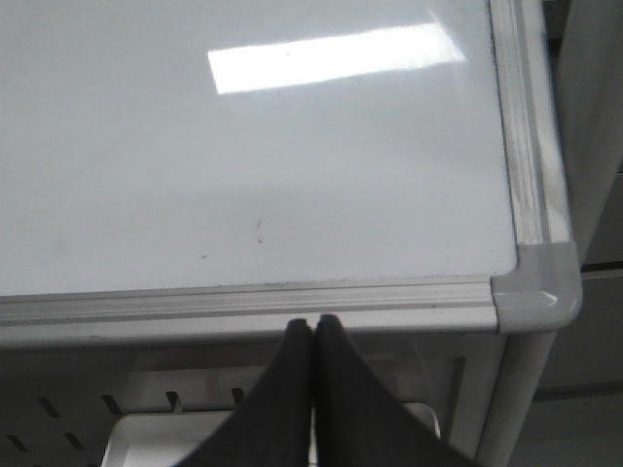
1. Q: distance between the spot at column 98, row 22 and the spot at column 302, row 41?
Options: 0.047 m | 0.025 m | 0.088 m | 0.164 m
0.088 m
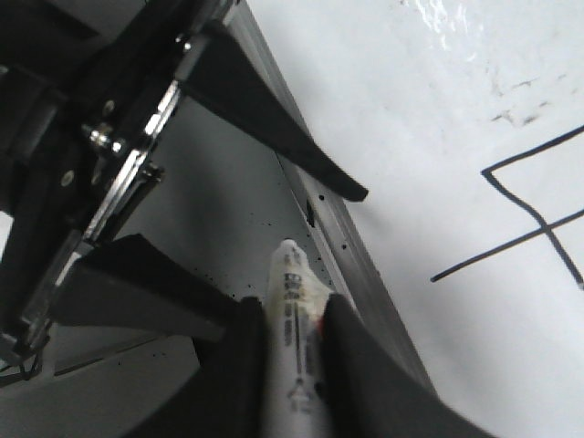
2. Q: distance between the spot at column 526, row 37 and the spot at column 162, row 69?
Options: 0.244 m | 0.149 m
0.149 m
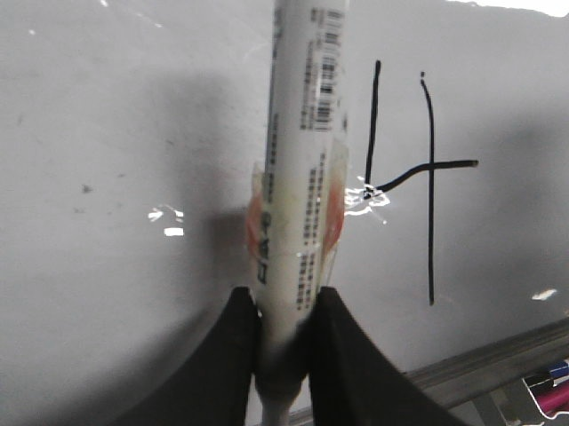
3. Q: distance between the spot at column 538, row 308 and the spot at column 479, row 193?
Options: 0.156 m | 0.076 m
0.076 m
